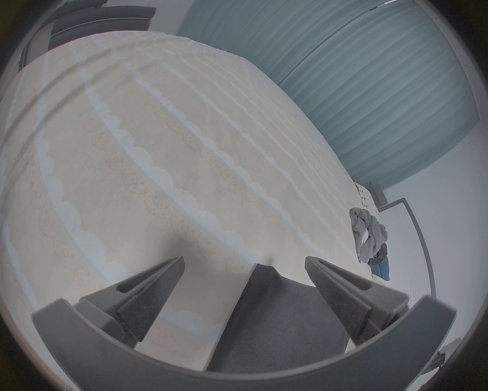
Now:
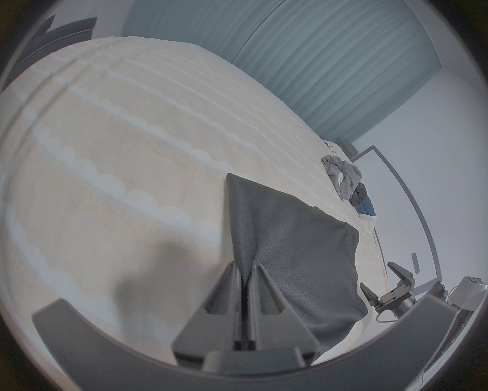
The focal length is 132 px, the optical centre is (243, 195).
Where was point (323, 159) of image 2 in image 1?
[352, 212]
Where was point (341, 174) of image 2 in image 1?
[366, 233]
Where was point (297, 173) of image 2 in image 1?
[320, 238]
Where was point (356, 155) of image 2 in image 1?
[385, 205]
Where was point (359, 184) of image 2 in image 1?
[382, 245]
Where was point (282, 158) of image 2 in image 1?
[308, 218]
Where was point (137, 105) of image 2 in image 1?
[148, 131]
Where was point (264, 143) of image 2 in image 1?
[292, 197]
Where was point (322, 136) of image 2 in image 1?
[354, 178]
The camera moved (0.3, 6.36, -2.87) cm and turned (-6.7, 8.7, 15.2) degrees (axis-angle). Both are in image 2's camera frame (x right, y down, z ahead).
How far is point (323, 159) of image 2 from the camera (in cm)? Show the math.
Same point in image 1: (352, 212)
Lens distortion: too large to triangulate
Estimated depth: about 52.5 cm
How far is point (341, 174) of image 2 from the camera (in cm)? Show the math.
Same point in image 1: (366, 233)
Lens distortion: too large to triangulate
Estimated depth: about 46.8 cm
